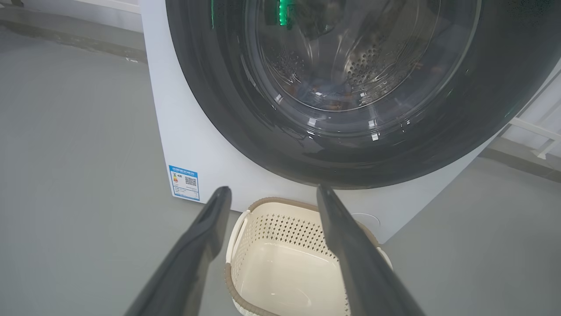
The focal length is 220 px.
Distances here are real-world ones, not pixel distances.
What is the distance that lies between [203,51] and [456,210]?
0.93 meters

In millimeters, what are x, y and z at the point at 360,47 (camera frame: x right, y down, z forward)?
(117, -151, 307)

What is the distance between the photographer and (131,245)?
45.4 cm

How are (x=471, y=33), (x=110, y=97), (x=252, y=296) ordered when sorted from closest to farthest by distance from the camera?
(x=471, y=33)
(x=252, y=296)
(x=110, y=97)

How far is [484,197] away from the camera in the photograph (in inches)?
32.72

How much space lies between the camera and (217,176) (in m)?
0.48

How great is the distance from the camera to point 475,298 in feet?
1.66

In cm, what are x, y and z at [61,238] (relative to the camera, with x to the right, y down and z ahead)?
(-46.0, 18.2, 43.0)

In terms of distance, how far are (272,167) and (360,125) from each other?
0.555 feet

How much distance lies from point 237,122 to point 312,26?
17.8cm

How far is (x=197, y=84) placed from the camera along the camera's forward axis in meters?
0.31

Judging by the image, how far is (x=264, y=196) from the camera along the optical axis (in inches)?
19.71

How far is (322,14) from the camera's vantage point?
0.29 metres

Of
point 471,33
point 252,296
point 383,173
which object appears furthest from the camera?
point 252,296

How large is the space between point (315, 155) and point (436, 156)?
0.18m

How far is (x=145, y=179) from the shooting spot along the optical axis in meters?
0.59

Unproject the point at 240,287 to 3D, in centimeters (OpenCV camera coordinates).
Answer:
(-8.0, 28.3, 44.4)

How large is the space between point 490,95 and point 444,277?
506mm

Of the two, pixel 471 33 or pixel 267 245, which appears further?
pixel 267 245

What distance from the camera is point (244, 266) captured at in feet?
1.55

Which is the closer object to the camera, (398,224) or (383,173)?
(383,173)

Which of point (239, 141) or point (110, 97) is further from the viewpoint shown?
point (110, 97)

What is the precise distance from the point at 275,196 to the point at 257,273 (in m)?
0.18
